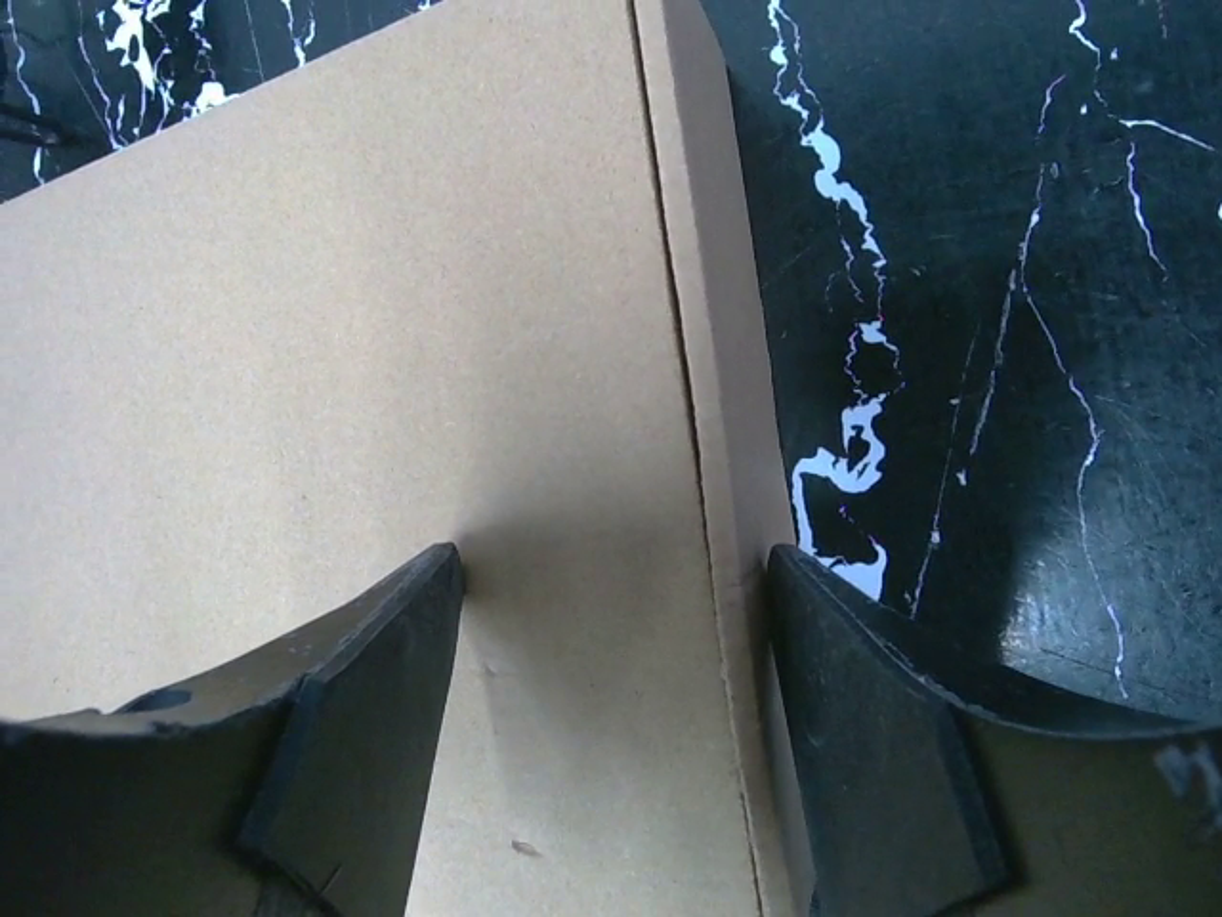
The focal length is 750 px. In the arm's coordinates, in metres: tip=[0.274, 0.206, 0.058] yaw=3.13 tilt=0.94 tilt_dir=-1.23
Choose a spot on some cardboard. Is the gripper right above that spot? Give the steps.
Cardboard: at (426, 295)
Where the gripper would land: (609, 564)
Gap right in the image ~ -0.032 m
Gap up in the image ~ 0.053 m
Image right, in the arm's axes = (cos(yaw), sin(yaw)) = (cos(3.13), sin(3.13)) = (-1.000, 0.012)
Image up, in the arm's axes = (-sin(yaw), cos(yaw)) = (-0.012, -1.000)
Move = gap right * image right + gap up * image up = -0.032 * (-1.000, 0.012) + 0.053 * (-0.012, -1.000) = (0.031, -0.053) m
New position = tip + move = (0.274, 0.206) + (0.031, -0.053) = (0.305, 0.153) m
Length of the move = sqrt(0.031**2 + (-0.053)**2) = 0.061 m
Lined up (within 0.02 m)? 0.061 >= 0.02, so no
